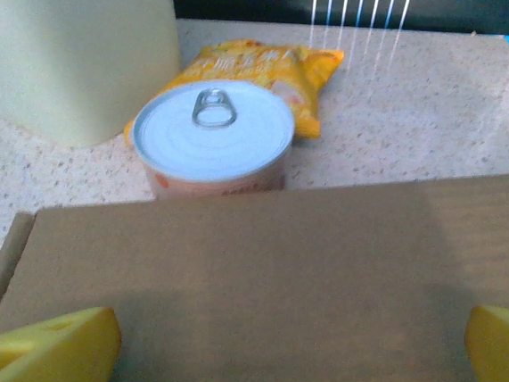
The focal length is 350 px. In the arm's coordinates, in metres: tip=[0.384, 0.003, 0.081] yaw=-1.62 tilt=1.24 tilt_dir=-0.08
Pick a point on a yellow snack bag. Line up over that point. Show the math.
Yellow snack bag: pixel (272, 68)
Spot straight below the gripper: (289, 344)
Gap right in the picture ≈ -0.010 m
Gap up in the picture ≈ 0.197 m
Picture right, in the arm's axes = (cos(yaw), sin(yaw)) = (cos(-1.62), sin(-1.62)) = (-0.049, -0.999)
Picture up, in the arm's axes = (-sin(yaw), cos(yaw)) = (0.999, -0.049)
Move = gap right * picture right + gap up * picture up = -0.010 * (-0.049, -0.999) + 0.197 * (0.999, -0.049) = (0.197, 0.000) m
Goal = tip + move = (0.384, 0.003) + (0.197, 0.000) = (0.581, 0.003) m
Length of the move = sqrt(0.197^2 + 0.000^2) = 0.197 m
Lined up already (within 0.02 m)? 0.197 >= 0.02, so no
